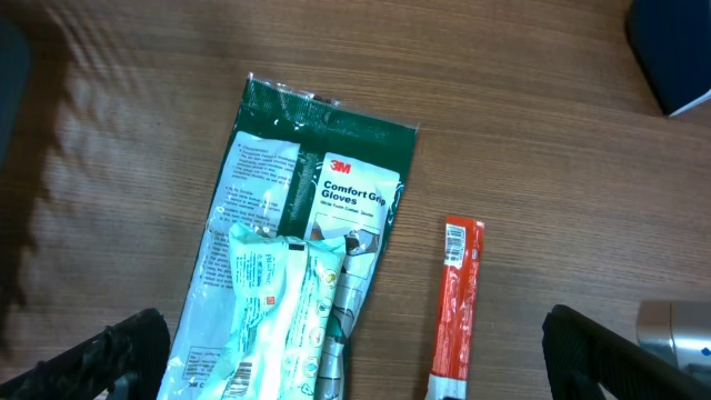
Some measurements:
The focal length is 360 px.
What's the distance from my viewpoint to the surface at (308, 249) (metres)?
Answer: 0.24 metres
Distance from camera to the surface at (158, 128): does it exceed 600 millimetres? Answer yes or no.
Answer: no
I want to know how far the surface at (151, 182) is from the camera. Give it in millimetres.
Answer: 271 millimetres
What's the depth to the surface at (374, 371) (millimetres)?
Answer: 274 millimetres
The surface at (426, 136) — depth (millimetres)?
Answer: 301 millimetres
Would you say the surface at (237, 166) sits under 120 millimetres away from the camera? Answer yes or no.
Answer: no
